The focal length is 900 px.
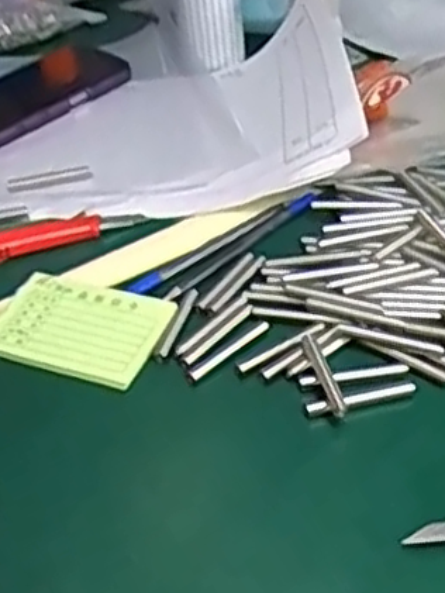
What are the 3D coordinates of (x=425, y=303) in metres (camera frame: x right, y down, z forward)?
(0.117, 0.004, 0.510)

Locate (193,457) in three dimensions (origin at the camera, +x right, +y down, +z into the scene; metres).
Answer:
(-0.014, 0.079, 0.440)

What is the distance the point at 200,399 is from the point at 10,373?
0.109 meters

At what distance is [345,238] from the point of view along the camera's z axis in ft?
1.824

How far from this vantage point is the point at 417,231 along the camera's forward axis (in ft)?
1.831

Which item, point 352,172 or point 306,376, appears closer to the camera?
point 306,376

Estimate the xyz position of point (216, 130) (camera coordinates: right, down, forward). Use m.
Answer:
(-0.004, -0.129, 0.703)

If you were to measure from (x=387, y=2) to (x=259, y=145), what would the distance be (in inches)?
11.15

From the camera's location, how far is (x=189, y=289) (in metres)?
0.538

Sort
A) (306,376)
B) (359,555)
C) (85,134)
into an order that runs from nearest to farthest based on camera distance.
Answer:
(359,555)
(306,376)
(85,134)

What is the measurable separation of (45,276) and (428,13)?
19.78 inches

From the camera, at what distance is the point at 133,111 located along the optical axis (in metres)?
0.755

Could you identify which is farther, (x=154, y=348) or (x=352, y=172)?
(x=352, y=172)

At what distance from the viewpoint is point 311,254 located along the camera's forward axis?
0.549 m

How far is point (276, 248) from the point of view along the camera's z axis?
1.853ft

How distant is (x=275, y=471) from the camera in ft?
1.417

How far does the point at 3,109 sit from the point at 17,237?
260 millimetres

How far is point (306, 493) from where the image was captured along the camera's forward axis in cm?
42.1

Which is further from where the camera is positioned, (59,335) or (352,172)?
(352,172)

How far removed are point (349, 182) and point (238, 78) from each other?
204mm

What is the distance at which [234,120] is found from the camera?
27.84 inches

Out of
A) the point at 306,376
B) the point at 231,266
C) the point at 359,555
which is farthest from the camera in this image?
the point at 231,266

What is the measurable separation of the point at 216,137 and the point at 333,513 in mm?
366
